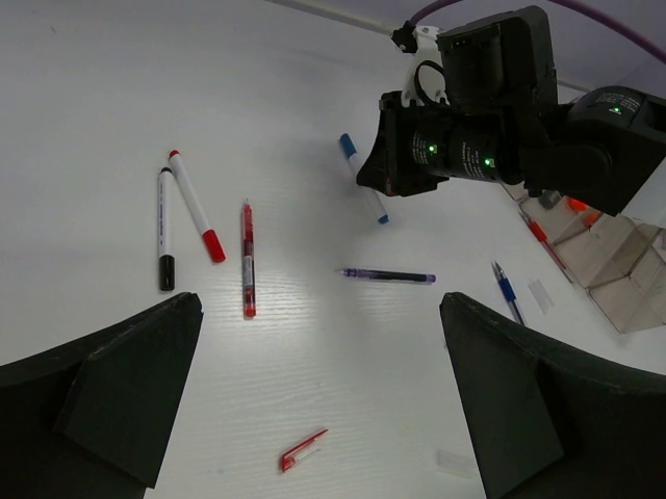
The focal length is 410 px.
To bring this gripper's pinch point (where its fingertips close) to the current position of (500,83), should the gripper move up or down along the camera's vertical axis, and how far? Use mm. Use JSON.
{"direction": "up", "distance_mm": 135}

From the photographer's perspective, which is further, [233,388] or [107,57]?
[107,57]

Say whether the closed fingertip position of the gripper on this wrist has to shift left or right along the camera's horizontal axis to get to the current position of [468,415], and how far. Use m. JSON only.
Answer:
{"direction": "right", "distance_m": 0.046}

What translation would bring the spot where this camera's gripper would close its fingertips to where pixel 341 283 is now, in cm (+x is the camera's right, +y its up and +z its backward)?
(1.2, -1.3, -27.6)

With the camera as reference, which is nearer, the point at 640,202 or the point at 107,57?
the point at 640,202

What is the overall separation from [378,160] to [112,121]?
0.270 meters

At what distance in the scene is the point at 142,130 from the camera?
1.321ft

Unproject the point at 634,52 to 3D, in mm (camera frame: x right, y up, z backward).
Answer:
(582, 396, -787)

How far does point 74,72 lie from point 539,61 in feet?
1.375

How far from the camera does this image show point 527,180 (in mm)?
294

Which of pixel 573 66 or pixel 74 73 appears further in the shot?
pixel 573 66

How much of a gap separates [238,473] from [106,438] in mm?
270

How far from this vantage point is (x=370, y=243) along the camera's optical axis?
0.459 meters

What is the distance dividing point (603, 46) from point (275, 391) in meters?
0.864

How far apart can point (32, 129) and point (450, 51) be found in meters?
0.362

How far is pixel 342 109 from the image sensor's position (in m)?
0.524

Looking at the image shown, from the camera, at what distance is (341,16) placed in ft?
2.025

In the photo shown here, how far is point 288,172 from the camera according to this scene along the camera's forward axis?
0.453m

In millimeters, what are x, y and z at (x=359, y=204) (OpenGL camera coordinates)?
(27, 60, -475)

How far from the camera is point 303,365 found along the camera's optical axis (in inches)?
14.82

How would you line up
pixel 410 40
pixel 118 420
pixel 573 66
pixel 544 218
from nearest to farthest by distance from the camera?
pixel 118 420
pixel 410 40
pixel 544 218
pixel 573 66

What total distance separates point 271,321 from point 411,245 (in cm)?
19.5

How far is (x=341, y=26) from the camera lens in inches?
23.28

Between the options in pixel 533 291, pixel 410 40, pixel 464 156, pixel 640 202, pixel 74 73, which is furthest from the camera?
pixel 533 291

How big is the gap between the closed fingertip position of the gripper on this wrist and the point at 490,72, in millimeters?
220

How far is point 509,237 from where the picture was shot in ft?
1.820

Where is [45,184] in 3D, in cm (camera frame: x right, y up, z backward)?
(-25.1, 6.1, -34.8)
